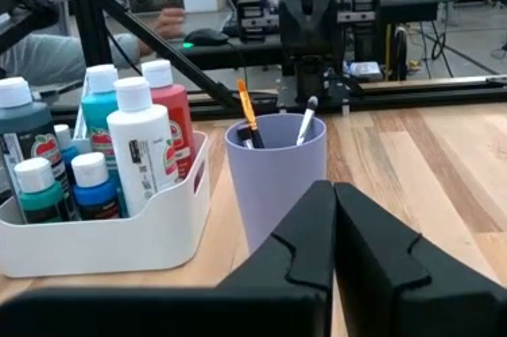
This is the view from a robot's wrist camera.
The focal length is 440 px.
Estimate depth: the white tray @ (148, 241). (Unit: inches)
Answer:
14.8
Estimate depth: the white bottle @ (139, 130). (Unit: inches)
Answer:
13.8
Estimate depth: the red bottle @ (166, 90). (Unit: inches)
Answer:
16.4
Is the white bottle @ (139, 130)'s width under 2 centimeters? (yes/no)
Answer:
no
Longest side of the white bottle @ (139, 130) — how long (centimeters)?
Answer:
9.9
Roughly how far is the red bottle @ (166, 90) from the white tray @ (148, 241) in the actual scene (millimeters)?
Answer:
139
